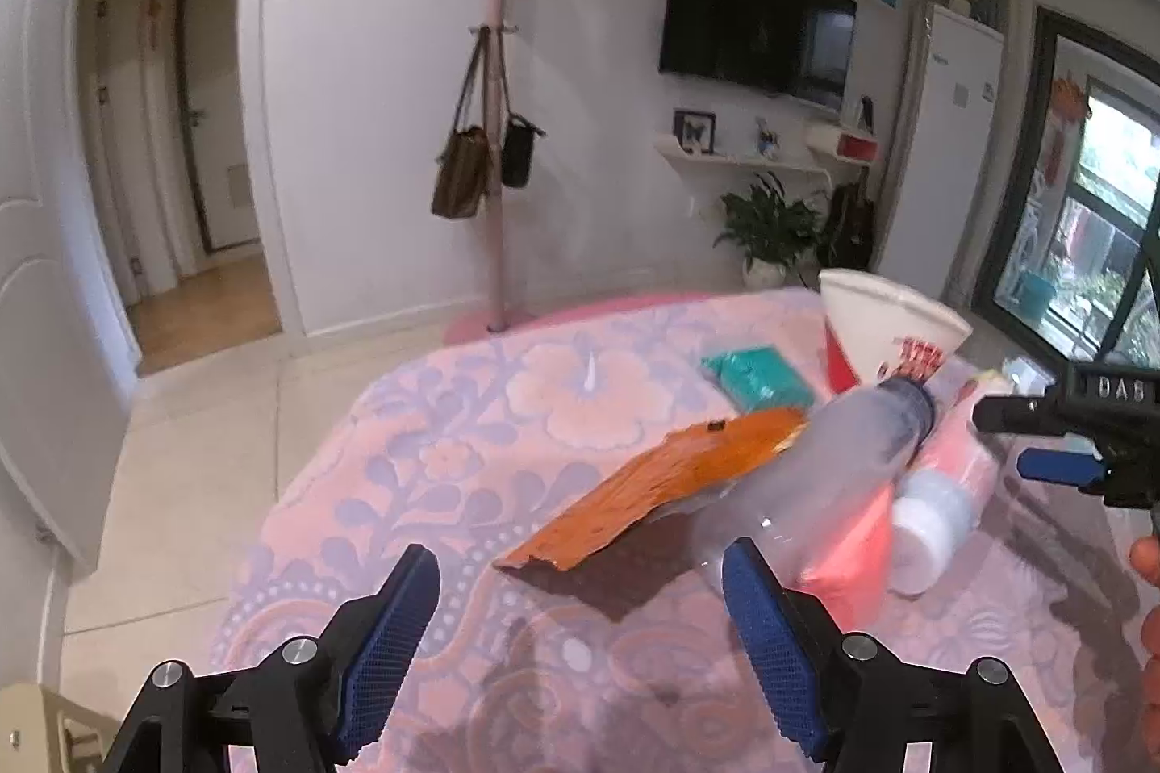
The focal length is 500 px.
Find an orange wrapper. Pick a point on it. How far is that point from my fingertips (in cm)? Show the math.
Where the fingertips would meet: pixel (582, 552), depth: about 13.1 cm
Orange wrapper: pixel (664, 488), depth: about 15.4 cm
Forward = object depth - fingertip depth = 15.4 - 13.1 = 2.3 cm
Right of the fingertips: about 2.6 cm
Down from the fingertips: about -1.4 cm
Distance = sqrt(forward^2 + right^2 + down^2) = sqrt(2.3^2 + 2.6^2 + (-1.4)^2) = 3.7 cm
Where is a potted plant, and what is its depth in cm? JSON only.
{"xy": [769, 230], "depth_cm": 186.0}
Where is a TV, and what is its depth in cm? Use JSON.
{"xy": [753, 44], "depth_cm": 144.8}
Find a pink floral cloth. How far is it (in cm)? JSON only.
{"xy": [502, 698], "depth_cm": 15.2}
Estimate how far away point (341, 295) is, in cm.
152.9
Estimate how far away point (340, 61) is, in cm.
103.7
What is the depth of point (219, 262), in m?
2.34
